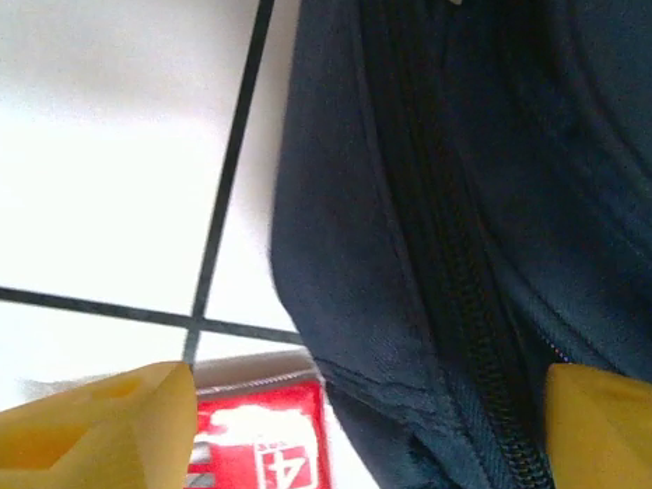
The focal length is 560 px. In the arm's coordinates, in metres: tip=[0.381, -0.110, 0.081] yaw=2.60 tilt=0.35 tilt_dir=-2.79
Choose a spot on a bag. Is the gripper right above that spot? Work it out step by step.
Bag: at (437, 233)
Spot straight below the gripper: (309, 261)
Error right in the image ≈ 0.010 m
Error up in the image ≈ 0.028 m
Image right, in the arm's axes = (cos(yaw), sin(yaw)) = (cos(2.60), sin(2.60)) = (-0.857, 0.516)
Image up, in the arm's axes = (-sin(yaw), cos(yaw)) = (-0.516, -0.857)
Move = error right · image right + error up · image up = 0.010 · (-0.857, 0.516) + 0.028 · (-0.516, -0.857) = (-0.023, -0.019) m
Target = tip + move = (0.381, -0.110) + (-0.023, -0.019) = (0.358, -0.129) m
Length of the move = √((-0.023)² + (-0.019)²) = 0.030 m
Lined up (within 0.02 m)? 0.030 ≥ 0.02, so no
